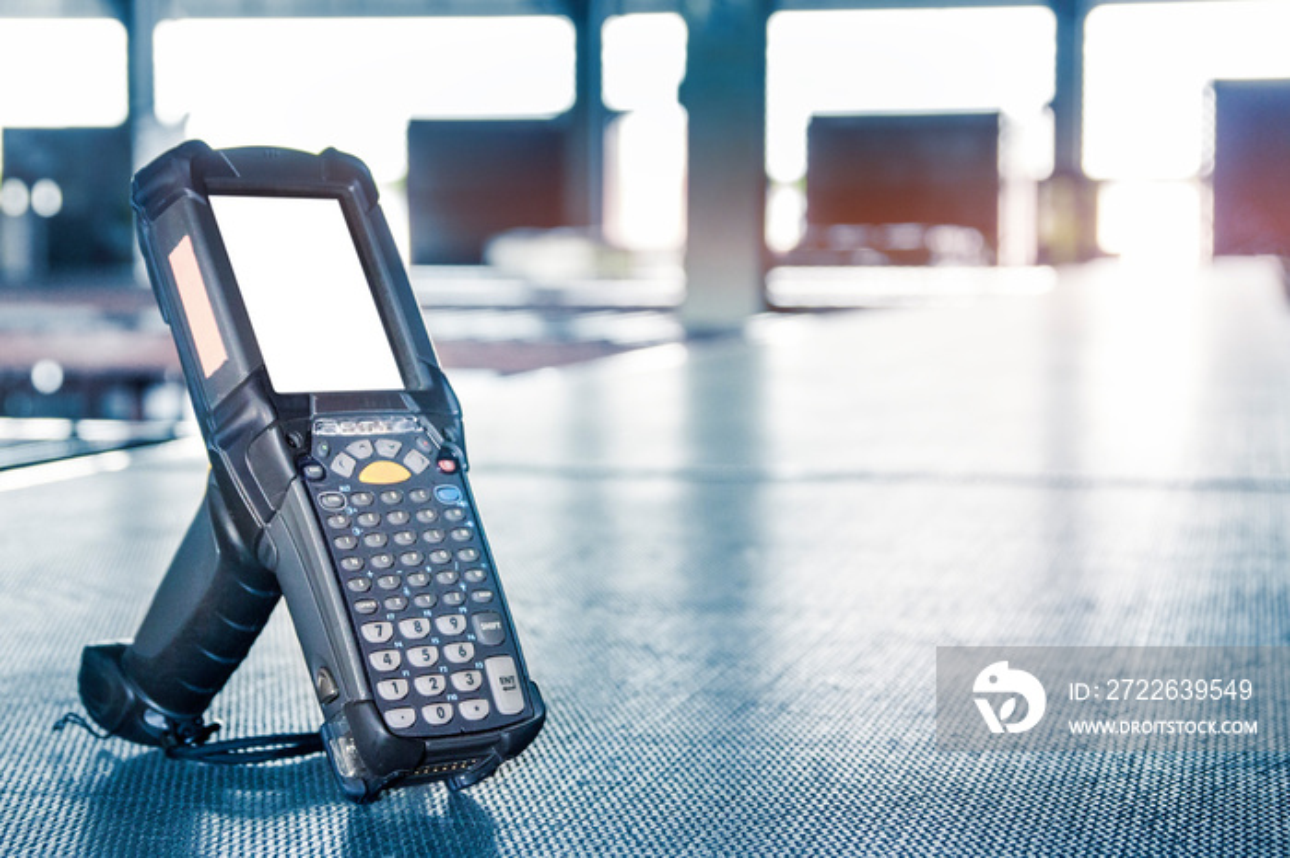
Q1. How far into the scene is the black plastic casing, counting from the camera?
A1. About 0.79 meters.

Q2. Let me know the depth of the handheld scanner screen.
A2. About 0.85 meters.

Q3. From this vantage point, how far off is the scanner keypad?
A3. About 0.79 meters.

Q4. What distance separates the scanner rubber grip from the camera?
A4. About 0.82 meters.

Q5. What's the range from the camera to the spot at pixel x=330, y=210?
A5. About 0.87 meters.

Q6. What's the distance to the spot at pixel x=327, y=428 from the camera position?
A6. About 0.81 meters.

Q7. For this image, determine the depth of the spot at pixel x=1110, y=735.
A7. About 0.87 meters.

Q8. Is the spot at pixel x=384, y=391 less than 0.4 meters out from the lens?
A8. No.

